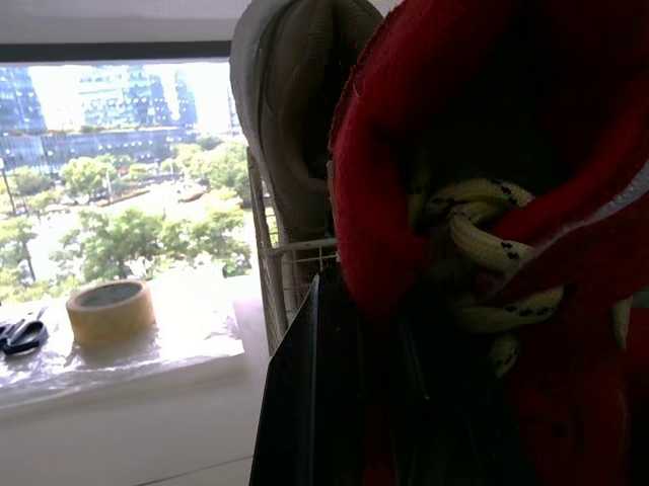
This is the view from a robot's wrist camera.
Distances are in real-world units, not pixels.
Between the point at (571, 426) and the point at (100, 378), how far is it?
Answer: Looks like 0.43 m.
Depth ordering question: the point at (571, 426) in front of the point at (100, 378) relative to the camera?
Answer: Yes.
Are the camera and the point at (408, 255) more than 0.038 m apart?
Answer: Yes.
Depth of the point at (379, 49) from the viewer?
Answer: 0.06 m, roughly.
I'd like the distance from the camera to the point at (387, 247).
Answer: It's roughly 0.06 m from the lens.
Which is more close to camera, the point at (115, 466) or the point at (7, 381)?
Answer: The point at (115, 466) is the nearer one.
